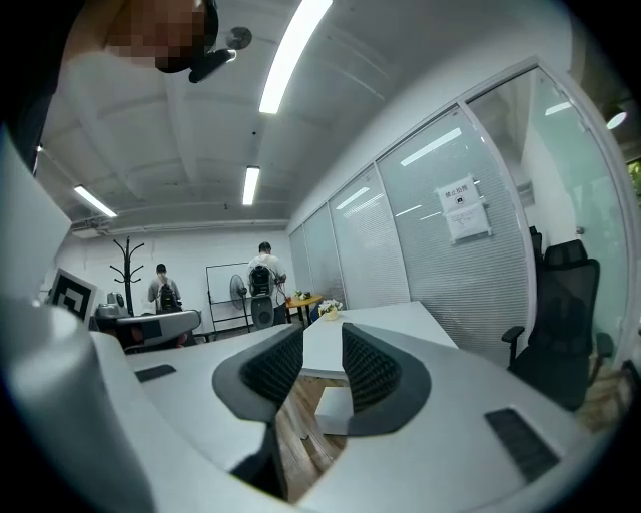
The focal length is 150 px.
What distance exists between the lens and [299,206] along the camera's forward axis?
13.902 ft

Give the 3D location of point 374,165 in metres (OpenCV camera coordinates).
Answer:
(0.711, -1.196, 1.818)

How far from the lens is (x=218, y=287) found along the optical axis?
4420 millimetres

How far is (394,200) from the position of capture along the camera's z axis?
5.440 ft

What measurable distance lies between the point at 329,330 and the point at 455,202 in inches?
63.50

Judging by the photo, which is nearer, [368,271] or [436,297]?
[436,297]

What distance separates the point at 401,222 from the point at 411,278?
64.9 cm

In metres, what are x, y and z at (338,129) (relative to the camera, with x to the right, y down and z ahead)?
(0.308, -2.305, 2.332)

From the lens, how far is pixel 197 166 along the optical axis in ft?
9.562

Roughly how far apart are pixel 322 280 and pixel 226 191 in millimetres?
4081

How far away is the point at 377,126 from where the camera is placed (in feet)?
5.369

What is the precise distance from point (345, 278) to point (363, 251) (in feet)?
2.314

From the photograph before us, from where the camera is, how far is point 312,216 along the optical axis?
362.7cm

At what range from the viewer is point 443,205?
1186 mm

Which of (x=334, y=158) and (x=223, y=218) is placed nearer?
(x=334, y=158)

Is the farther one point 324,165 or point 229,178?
point 229,178

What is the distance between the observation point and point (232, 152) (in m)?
2.846
